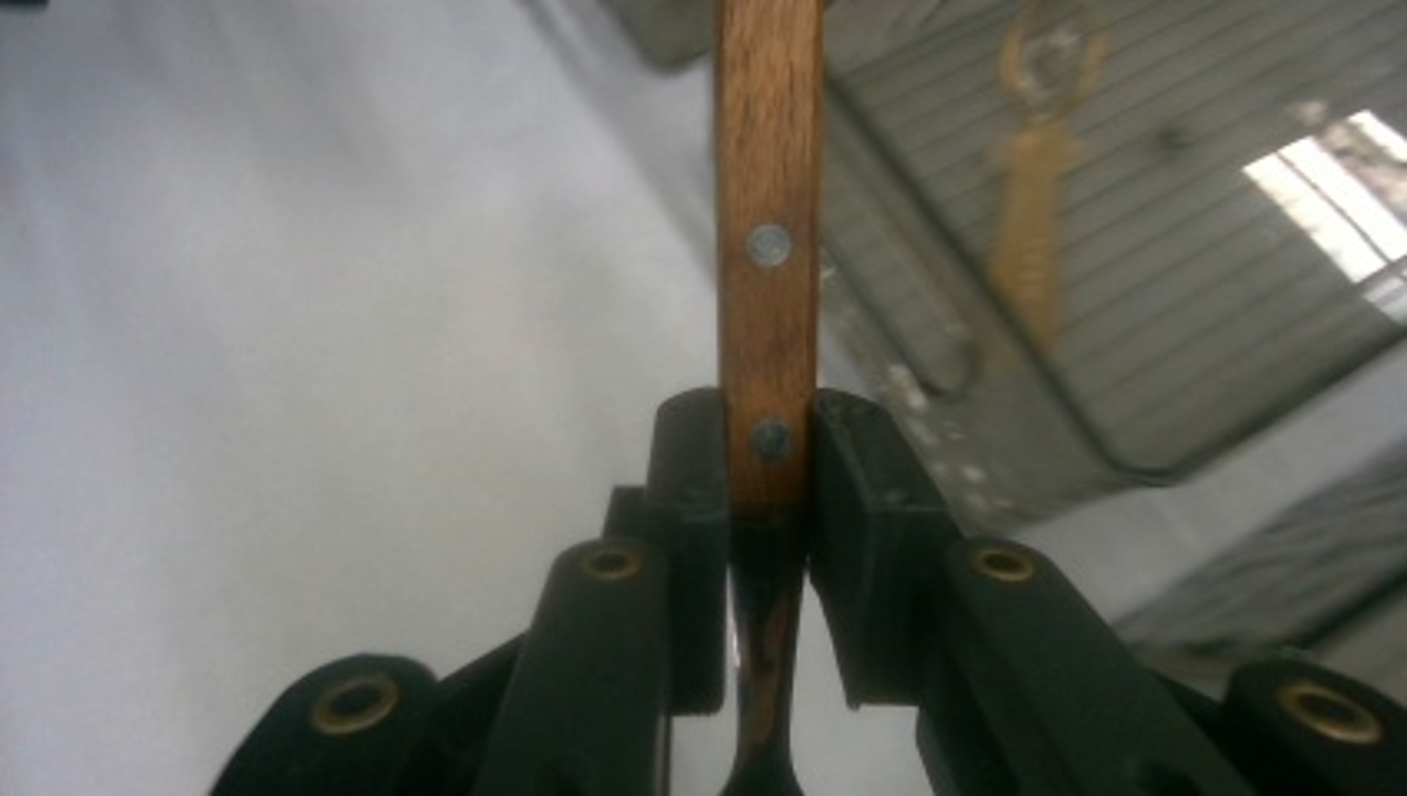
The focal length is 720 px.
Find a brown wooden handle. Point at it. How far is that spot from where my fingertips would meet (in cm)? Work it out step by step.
Where the fingertips would meet: at (759, 440), depth ≈ 11.2 cm
Brown wooden handle: at (754, 190), depth ≈ 8.3 cm
Forward = object depth − fingertip depth = 8.3 − 11.2 = -2.9 cm
Right of the fingertips ≈ -0.3 cm
Down from the fingertips ≈ -3.0 cm
Straight-line distance = √(forward² + right² + down²) = √((-2.9)² + (-0.3)² + (-3.0)²) = 4.2 cm
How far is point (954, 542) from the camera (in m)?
0.071
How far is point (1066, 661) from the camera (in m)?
0.055
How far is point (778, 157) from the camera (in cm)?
8.3
